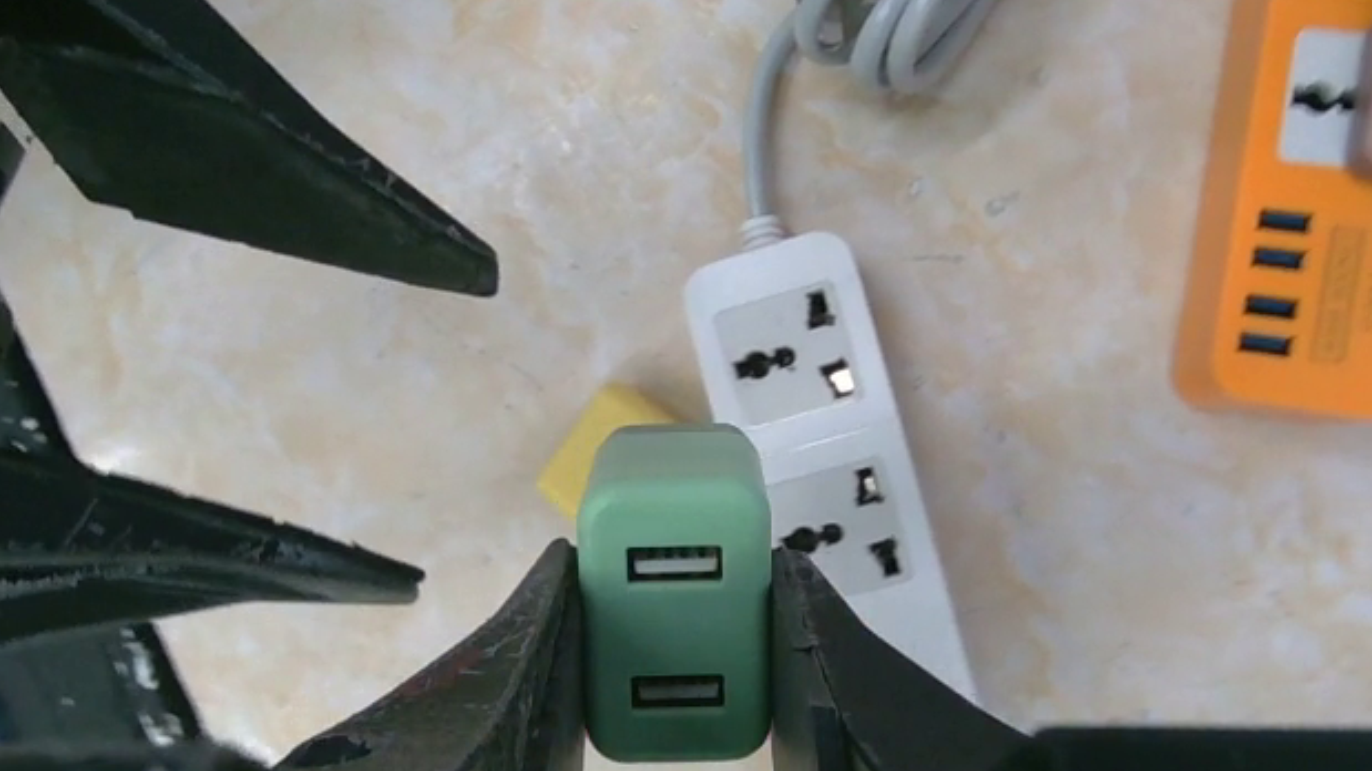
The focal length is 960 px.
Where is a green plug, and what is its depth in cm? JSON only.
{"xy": [674, 506], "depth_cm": 12.4}
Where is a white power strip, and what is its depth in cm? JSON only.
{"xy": [792, 366], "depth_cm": 26.0}
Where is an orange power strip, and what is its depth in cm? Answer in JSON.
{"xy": [1302, 340], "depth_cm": 23.6}
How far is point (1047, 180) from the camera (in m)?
0.278
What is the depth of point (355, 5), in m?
0.318
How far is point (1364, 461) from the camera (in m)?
0.261
